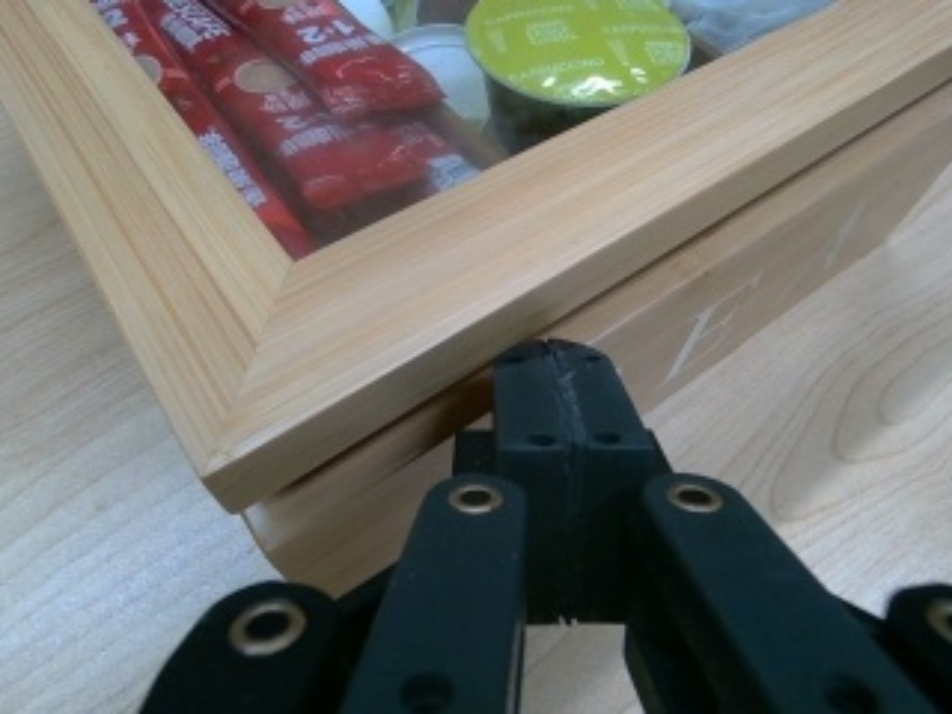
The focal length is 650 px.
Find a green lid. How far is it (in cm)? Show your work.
Pixel: (584, 52)
Edges: (474, 53), (688, 53)
Span in the image = 688 − 474 = 214 px
Actual span ≈ 5.0 cm
Distance from the camera = focal length × actual span ÷ span in the image = 650 × 5.0 ÷ 214 = 15.2 cm
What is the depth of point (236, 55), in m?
0.156
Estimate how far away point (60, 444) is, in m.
0.179
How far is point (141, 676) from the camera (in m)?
0.151
